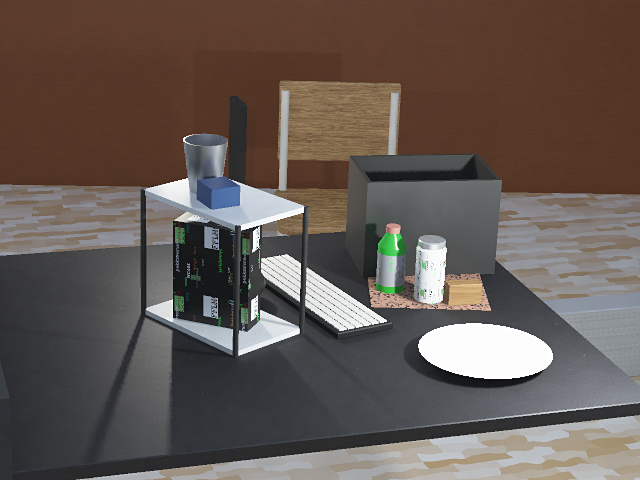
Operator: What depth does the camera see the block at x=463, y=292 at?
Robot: 3.16 m
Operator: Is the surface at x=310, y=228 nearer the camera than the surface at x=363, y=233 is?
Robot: no
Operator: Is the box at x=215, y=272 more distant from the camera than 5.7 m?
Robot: no
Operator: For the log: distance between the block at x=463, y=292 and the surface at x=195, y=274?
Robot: 0.58 m
